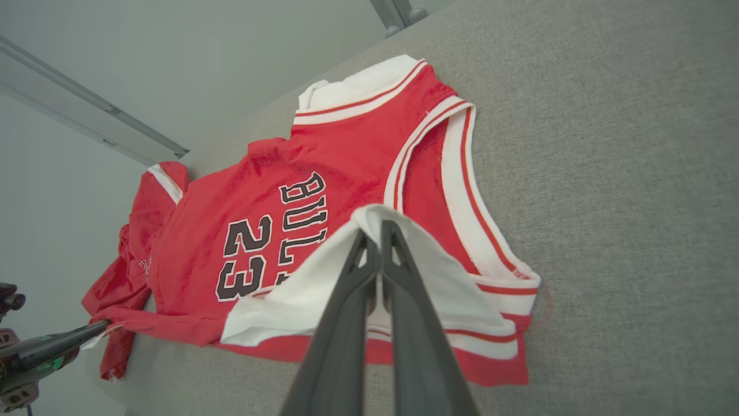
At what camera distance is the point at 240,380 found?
25.2cm

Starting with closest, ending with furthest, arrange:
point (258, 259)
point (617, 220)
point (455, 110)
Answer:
point (617, 220) → point (455, 110) → point (258, 259)

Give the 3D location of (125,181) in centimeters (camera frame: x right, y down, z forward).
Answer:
(-85.8, -8.6, 97.6)

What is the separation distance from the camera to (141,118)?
3.262ft

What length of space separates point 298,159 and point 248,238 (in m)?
0.103

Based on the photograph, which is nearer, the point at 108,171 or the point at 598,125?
the point at 598,125

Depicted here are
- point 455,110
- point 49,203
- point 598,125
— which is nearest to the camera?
point 598,125

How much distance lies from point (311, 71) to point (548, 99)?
2.257 ft

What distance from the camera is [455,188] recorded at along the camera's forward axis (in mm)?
197

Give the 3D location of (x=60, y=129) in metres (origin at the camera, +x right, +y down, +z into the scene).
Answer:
(-0.969, -0.238, 0.846)

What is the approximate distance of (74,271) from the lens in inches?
32.60

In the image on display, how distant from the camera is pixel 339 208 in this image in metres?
0.241

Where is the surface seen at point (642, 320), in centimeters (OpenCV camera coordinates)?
(12.5, 5.3, 12.7)

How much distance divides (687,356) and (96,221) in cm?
129.3

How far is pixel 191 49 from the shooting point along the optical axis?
0.732 metres

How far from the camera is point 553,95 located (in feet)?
0.633

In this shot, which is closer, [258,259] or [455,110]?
[455,110]

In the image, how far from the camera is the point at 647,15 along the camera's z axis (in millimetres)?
183

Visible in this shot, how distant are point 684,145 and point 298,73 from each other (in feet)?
2.594

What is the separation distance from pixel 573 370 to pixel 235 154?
0.461 m

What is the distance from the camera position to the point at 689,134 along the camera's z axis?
0.470ft

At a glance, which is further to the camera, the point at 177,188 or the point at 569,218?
the point at 177,188

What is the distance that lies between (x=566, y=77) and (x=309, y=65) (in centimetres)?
68.0
